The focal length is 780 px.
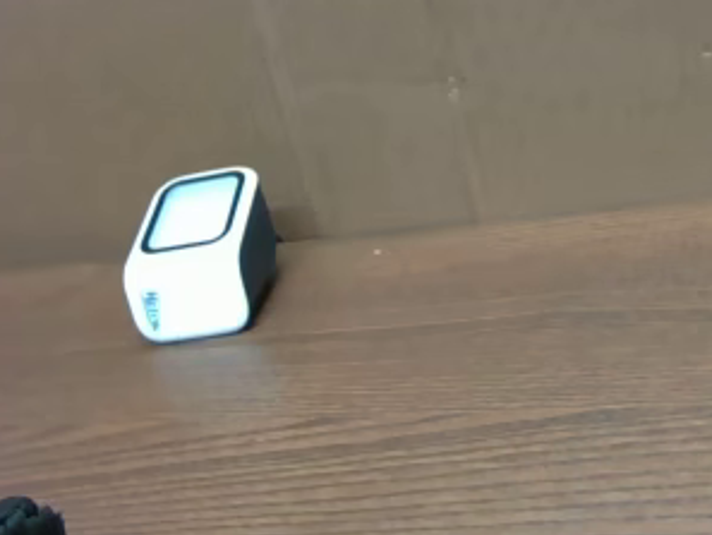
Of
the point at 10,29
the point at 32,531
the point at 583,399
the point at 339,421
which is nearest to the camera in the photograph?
the point at 32,531

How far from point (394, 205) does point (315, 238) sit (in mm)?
88

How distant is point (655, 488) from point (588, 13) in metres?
0.357

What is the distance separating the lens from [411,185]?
0.664m

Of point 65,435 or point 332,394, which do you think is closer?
point 332,394

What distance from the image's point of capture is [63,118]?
2.478 feet

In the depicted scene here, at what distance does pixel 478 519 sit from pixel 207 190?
1.217 feet

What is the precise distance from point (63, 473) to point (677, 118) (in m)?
0.480

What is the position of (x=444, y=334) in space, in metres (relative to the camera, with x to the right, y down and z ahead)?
(0.059, 0.044, 0.506)

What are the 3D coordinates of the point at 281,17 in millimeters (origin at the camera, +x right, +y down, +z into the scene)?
(-57, -199, 631)

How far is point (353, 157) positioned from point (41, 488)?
1.129 feet

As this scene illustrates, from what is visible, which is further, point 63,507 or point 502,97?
point 502,97

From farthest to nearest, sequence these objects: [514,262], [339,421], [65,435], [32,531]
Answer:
[514,262]
[65,435]
[339,421]
[32,531]

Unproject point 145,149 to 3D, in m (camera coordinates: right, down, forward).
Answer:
(-0.189, -0.108, 0.740)

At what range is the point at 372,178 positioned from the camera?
2.211ft

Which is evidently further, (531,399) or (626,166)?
(626,166)

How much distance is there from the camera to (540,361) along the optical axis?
451 mm

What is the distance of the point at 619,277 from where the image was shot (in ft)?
1.682

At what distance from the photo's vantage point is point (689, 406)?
0.377 meters

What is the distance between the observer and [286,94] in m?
0.664

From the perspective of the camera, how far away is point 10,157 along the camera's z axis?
801 millimetres

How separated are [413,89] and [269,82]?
0.408 ft

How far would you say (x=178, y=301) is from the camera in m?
0.579
